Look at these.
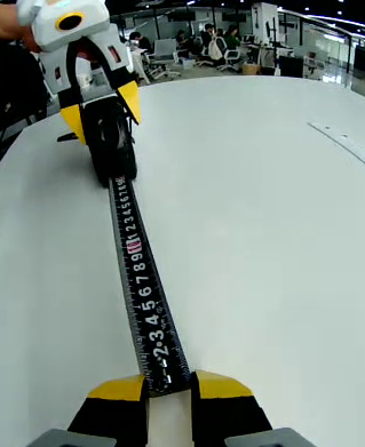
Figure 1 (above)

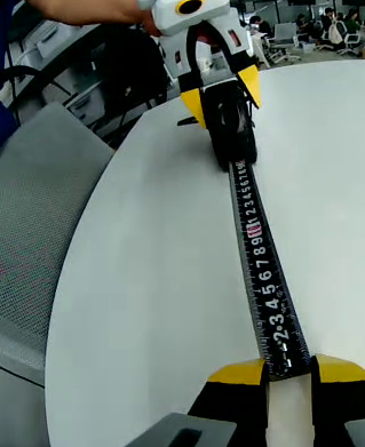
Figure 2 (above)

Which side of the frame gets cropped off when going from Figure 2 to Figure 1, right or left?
left
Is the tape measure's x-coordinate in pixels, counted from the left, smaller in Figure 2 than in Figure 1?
no
